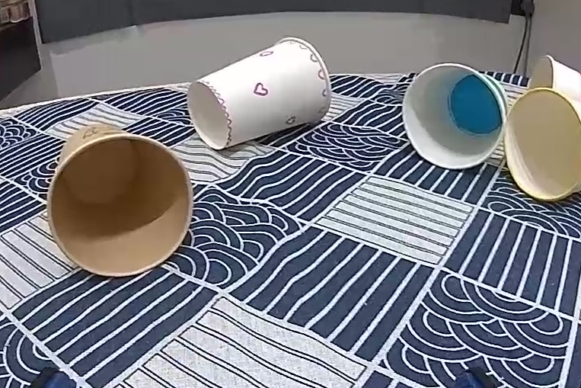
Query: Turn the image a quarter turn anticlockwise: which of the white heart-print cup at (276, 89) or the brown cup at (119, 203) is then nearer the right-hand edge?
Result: the brown cup
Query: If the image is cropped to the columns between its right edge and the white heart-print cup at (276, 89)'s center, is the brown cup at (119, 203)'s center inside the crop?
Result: no
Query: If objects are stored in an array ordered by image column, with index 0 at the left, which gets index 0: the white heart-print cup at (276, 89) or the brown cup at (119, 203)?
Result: the brown cup
